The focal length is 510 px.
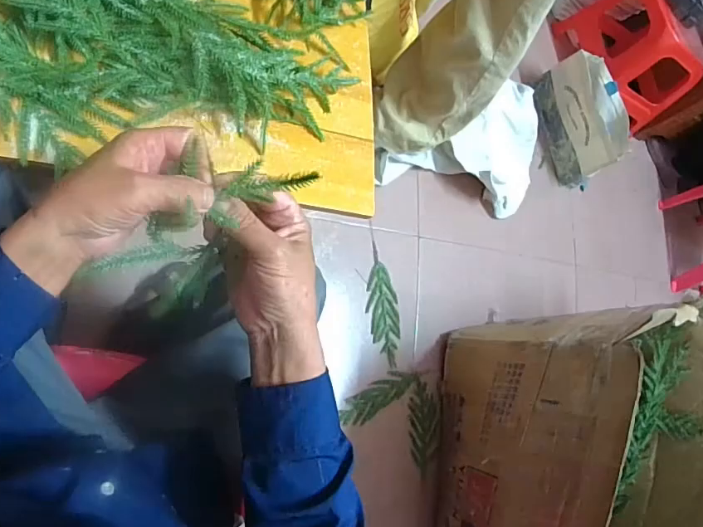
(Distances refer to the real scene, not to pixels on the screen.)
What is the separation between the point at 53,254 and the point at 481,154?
107.7cm

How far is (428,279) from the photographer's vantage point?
1.194 meters

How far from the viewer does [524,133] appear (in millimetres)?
1293

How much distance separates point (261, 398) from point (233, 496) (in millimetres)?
166

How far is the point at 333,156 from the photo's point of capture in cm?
52.6

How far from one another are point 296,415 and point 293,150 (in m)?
0.260

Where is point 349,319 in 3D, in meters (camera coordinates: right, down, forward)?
(-0.002, 0.117, 1.083)

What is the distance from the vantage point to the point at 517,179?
1.309 m

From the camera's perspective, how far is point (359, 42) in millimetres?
568

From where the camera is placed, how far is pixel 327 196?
50.9cm

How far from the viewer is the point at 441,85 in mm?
976

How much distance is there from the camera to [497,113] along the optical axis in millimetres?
1215

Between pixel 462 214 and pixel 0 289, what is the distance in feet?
3.740

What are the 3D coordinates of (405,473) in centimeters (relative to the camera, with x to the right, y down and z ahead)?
(15.3, 47.8, 112.1)

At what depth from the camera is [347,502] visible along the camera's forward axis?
1.324ft

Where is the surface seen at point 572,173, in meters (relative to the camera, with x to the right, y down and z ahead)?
(0.693, -0.243, 1.445)
